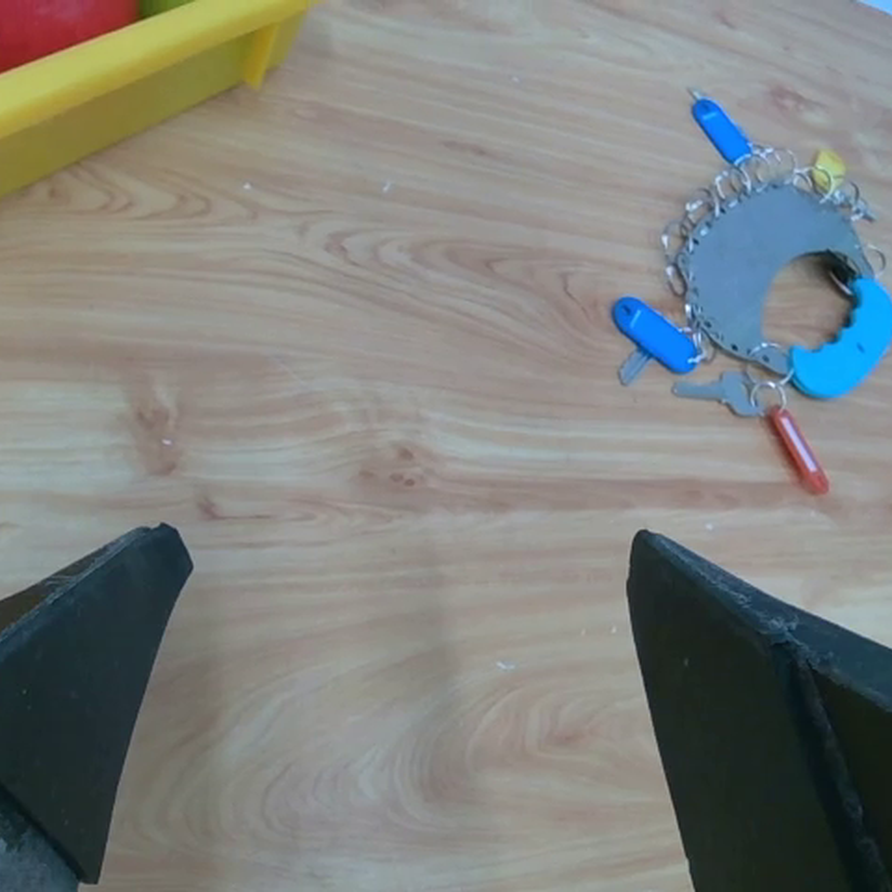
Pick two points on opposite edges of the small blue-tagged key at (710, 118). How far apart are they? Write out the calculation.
Actual span ≈ 4.9 cm
Edges: (691, 95), (742, 156)
Apparent span = √((742 - 691)² + (156 - 95)²) = 80 px
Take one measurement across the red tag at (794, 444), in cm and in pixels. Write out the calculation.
Actual span ≈ 4.7 cm
Edges: (774, 407), (822, 493)
Apparent span = √((822 - 774)² + (493 - 407)²) = 98 px
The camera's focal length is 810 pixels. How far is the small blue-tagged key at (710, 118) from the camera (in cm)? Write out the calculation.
Depth = focal length × actual span / apparent span = 810 × 4.9 / 80 = 49.6 cm
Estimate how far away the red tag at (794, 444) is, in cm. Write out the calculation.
Depth = focal length × actual span / apparent span = 810 × 4.7 / 98 = 38.8 cm
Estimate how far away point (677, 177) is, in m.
0.449
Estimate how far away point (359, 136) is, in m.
0.361
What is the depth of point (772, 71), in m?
0.546
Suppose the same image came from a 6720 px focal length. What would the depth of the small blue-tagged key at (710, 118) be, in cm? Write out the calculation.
Depth = focal length × actual span / apparent span = 6720 × 4.9 / 80 = 411.6 cm
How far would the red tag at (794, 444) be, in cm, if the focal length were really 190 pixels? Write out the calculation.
Depth = focal length × actual span / apparent span = 190 × 4.7 / 98 = 9.1 cm
